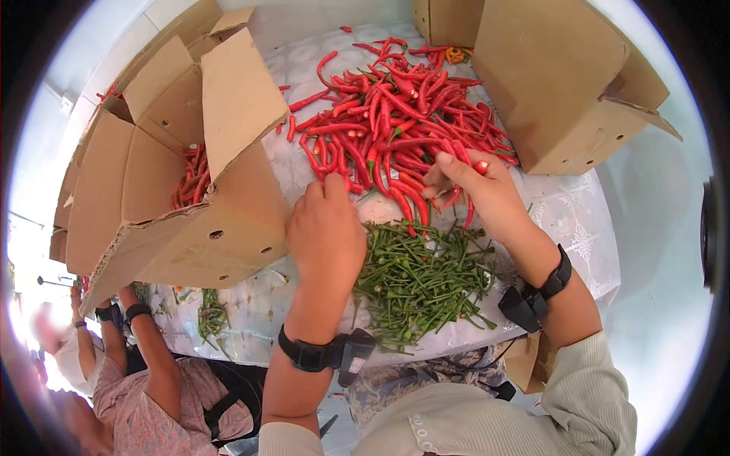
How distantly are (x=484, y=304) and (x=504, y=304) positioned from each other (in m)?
0.042

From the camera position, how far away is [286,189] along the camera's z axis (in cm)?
32.9

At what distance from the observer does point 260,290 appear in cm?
30.2

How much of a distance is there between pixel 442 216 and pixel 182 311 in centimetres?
46.4

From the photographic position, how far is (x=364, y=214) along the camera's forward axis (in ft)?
1.008

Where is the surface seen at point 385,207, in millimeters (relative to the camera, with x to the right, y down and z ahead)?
(27, -36, 303)

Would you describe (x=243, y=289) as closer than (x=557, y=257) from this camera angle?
No

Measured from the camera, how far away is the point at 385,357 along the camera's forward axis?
26.5 cm

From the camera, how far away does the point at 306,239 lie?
0.765 feet

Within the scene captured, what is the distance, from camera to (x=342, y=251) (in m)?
0.233

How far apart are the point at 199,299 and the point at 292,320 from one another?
0.715 ft

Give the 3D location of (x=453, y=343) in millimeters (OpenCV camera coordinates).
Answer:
(112, 136, 257)

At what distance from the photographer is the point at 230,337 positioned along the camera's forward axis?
0.296 metres

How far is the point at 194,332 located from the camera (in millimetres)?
304

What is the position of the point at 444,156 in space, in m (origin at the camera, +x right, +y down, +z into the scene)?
(0.079, -0.077, 0.211)

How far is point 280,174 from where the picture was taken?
33.8 cm

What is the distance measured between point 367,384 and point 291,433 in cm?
23.6

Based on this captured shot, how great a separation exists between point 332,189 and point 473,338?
0.825 ft

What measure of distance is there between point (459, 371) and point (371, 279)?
283mm
